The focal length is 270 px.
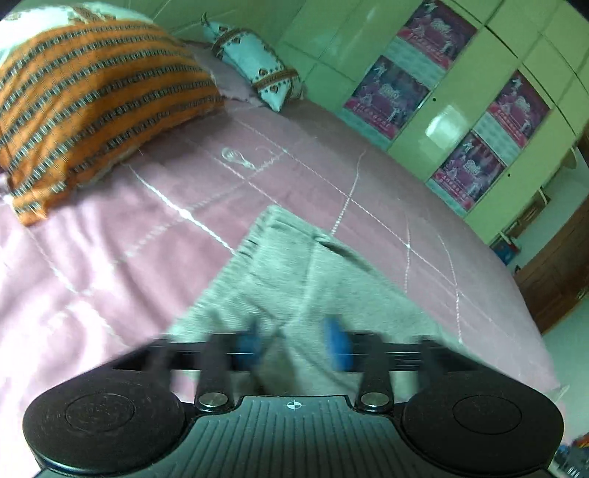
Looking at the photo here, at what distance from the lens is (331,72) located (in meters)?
1.504

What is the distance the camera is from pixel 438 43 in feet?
3.907

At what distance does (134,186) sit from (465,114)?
1911mm

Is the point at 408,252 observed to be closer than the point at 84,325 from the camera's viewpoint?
No

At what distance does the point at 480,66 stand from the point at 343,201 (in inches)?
67.96

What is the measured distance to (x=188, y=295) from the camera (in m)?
0.192

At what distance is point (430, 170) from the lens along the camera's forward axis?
1665 mm

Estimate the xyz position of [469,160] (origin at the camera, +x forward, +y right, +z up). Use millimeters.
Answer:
(1541, 1189, 635)

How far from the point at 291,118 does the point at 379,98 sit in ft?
3.863

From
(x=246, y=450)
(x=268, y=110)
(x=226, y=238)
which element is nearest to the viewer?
(x=246, y=450)

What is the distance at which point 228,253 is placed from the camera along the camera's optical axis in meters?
0.245

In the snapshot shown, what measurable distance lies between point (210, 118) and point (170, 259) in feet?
1.102

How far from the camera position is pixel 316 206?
0.407m

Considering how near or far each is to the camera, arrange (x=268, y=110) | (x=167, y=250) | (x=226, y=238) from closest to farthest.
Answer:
(x=167, y=250) → (x=226, y=238) → (x=268, y=110)

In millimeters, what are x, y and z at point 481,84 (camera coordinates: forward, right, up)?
(1239, 1207, 1098)

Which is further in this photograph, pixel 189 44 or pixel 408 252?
pixel 189 44

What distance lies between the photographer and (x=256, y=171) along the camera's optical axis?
0.389 meters

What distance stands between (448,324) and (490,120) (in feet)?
5.715

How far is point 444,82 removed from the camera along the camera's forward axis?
1327 mm

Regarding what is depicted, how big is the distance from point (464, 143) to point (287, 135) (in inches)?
61.20

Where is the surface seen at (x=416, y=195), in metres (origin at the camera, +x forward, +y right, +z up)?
(0.875, 0.416, 0.199)

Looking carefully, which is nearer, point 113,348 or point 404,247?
point 113,348

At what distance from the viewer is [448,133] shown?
4.916 feet
